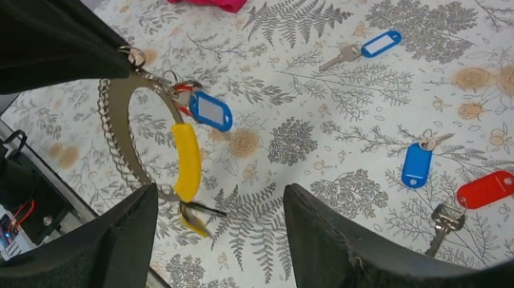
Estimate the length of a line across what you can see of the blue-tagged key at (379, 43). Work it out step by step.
Physical span ≈ 5.0 cm
Endpoints: (362, 54), (399, 33)
Span in the image = √((399 - 362)² + (54 - 33)²) = 43 px
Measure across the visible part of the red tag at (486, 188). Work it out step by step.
Physical span ≈ 2.3 cm
Endpoints: (481, 177), (492, 202)
Span in the image = √((492 - 481)² + (202 - 177)²) = 27 px
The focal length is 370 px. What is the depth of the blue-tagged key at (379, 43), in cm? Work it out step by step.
Distance from the camera = focal length × physical span / span in the image = 370 × 5.0 / 43 = 43.0 cm
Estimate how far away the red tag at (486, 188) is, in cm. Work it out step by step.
Distance from the camera = focal length × physical span / span in the image = 370 × 2.3 / 27 = 31.5 cm
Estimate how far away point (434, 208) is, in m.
0.334
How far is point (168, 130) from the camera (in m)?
0.516
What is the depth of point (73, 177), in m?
0.549
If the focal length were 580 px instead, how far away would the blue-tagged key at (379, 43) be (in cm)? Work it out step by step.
Distance from the camera = focal length × physical span / span in the image = 580 × 5.0 / 43 = 67.4 cm
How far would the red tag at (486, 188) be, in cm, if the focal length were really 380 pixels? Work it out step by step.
Distance from the camera = focal length × physical span / span in the image = 380 × 2.3 / 27 = 32.4 cm
